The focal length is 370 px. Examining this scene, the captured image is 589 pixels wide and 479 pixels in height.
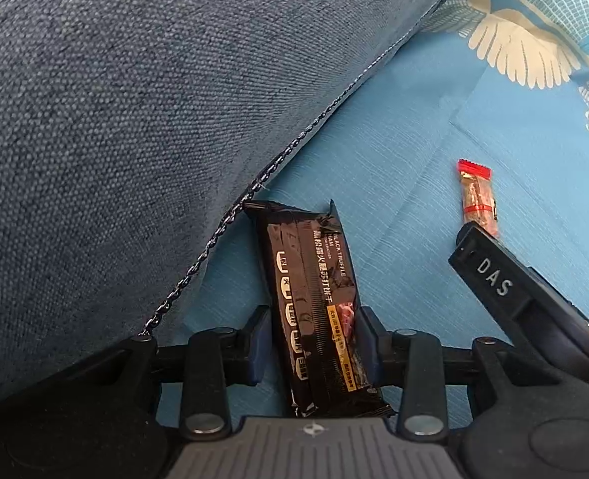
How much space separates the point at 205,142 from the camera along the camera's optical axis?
76 millimetres

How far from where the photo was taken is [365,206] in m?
0.21

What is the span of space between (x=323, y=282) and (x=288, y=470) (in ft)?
0.36

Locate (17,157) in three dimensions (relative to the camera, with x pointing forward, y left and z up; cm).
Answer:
(3.9, 3.8, 1.1)

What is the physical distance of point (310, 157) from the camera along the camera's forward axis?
21.8 cm

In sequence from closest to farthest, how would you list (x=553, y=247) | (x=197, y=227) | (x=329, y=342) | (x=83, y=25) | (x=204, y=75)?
1. (x=83, y=25)
2. (x=204, y=75)
3. (x=197, y=227)
4. (x=329, y=342)
5. (x=553, y=247)

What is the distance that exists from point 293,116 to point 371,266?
0.11 meters

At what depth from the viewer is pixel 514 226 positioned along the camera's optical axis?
23.6 centimetres

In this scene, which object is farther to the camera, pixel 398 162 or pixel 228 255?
pixel 398 162

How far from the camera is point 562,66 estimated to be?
310 mm

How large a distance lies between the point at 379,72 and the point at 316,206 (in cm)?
13.1

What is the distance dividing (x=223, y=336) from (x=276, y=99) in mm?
67

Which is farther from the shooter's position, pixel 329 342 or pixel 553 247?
pixel 553 247

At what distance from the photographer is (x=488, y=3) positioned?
0.33m

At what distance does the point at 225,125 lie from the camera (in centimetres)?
7.9

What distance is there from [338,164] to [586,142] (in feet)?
1.01

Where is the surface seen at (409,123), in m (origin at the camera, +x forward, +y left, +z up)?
(0.245, -0.080, 0.082)

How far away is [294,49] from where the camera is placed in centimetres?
8.6

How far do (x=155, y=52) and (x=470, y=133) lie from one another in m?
0.26

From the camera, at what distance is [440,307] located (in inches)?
7.97

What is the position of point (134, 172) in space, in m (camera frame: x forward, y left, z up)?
(0.061, 0.029, 0.012)

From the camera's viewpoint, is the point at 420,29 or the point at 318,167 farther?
the point at 420,29

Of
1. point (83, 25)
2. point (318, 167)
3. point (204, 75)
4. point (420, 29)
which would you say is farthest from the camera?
point (420, 29)
